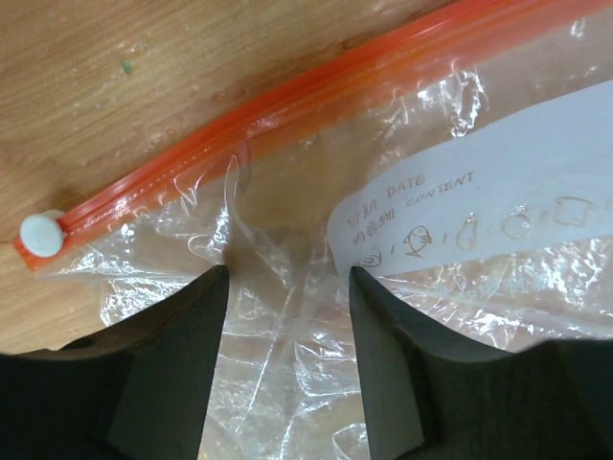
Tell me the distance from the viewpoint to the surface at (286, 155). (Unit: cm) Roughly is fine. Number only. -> 13
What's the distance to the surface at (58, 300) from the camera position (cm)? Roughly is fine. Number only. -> 16
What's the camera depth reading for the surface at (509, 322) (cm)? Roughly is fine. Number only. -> 16
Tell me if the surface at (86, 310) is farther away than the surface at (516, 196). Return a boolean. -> True
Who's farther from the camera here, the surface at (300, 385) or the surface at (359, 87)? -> surface at (300, 385)
